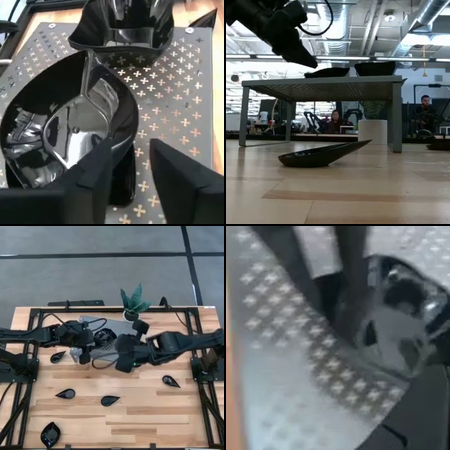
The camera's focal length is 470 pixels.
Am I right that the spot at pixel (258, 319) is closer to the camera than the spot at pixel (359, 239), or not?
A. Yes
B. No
B
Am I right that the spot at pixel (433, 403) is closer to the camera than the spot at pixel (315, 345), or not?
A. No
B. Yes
B
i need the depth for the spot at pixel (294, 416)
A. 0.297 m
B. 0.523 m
A
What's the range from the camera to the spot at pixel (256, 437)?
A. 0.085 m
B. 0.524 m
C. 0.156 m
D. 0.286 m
D
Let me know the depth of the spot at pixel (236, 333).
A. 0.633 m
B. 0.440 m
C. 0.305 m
C
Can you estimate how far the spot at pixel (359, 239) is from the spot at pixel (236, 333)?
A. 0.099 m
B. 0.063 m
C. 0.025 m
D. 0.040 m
A
